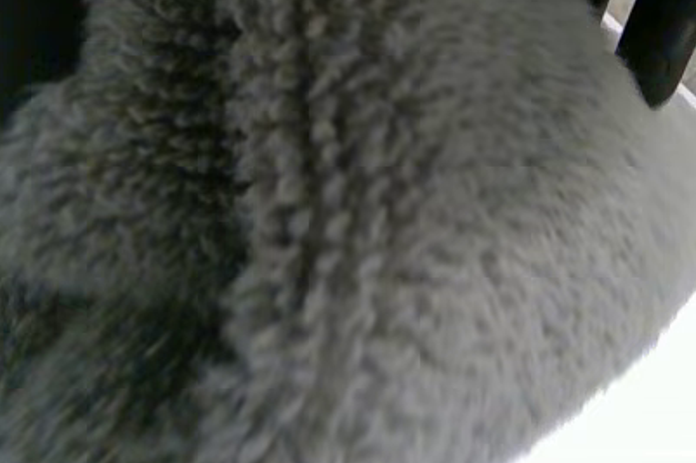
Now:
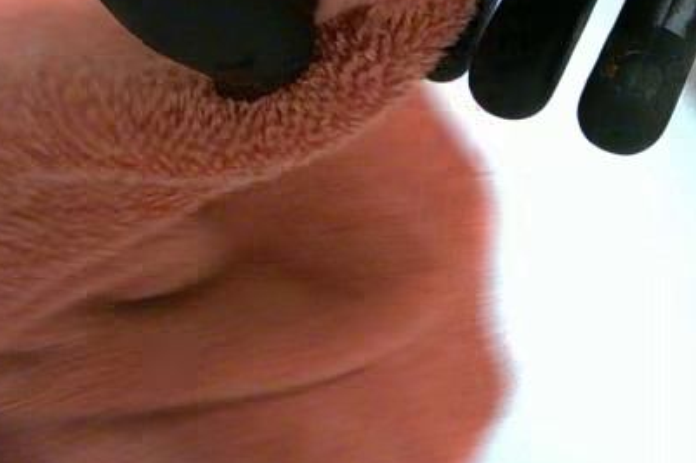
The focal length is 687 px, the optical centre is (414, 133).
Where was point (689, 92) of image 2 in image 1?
out of view
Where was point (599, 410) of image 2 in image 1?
out of view
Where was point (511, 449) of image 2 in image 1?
out of view
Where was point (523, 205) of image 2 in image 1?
out of view
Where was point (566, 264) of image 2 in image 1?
out of view
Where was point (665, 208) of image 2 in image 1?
out of view
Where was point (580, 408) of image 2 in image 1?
out of view
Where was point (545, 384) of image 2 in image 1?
out of view
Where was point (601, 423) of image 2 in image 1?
out of view
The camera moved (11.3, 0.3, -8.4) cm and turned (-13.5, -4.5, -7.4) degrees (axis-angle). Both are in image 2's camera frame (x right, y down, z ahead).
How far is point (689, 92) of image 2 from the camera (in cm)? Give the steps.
In image 1: out of view, so can't triangulate
Depth: about 62.6 cm
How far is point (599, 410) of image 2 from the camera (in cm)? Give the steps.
In image 1: out of view, so can't triangulate
Depth: about 32.1 cm
